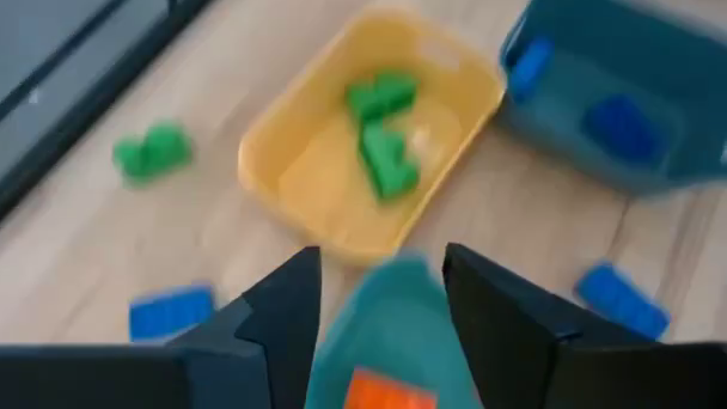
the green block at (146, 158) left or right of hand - left
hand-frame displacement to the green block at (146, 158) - left by 0.198 meters, down by 0.033 meters and forward by 0.252 meters
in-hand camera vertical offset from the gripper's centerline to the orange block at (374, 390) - down by 0.181 meters
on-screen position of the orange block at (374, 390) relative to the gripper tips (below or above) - below
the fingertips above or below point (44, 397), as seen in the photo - above
